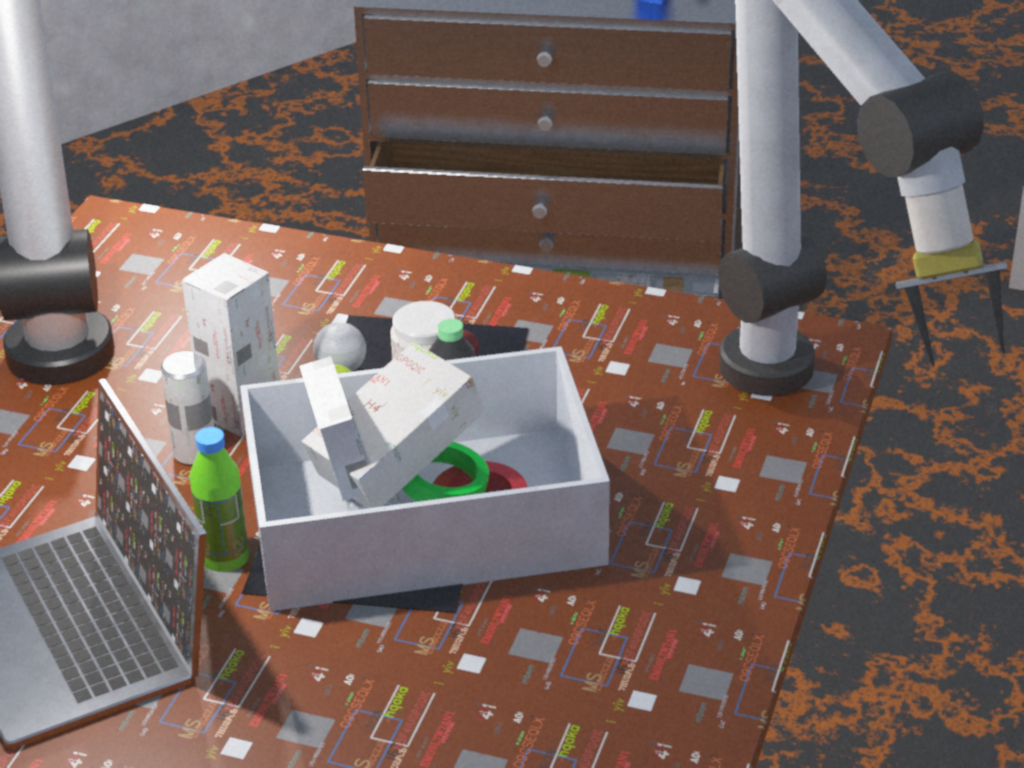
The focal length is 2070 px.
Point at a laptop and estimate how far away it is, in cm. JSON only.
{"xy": [102, 596], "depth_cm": 227.3}
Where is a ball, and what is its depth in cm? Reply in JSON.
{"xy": [340, 345], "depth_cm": 257.6}
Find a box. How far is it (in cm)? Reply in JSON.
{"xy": [403, 422], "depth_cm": 228.0}
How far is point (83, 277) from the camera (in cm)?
255.2
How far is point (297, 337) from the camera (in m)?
2.693
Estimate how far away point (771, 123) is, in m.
2.393
